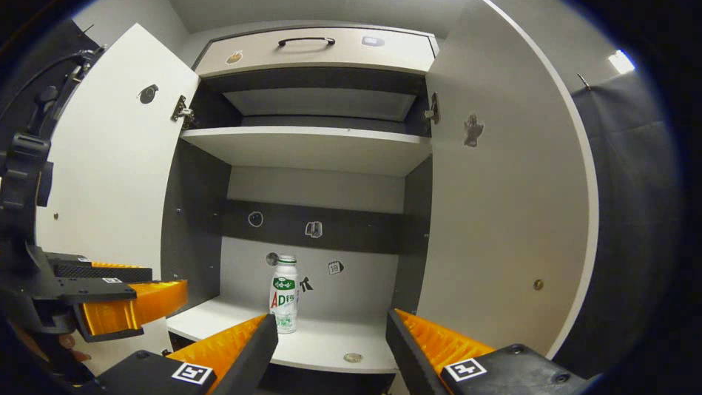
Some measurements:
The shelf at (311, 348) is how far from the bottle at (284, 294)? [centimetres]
13.4 centimeters
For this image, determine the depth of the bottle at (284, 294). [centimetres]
41.3 centimeters
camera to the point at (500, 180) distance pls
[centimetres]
18.0 centimeters
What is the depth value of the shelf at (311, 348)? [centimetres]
35.7 centimeters
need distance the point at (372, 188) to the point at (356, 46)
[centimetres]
38.1 centimeters
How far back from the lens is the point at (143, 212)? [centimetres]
27.1 centimeters
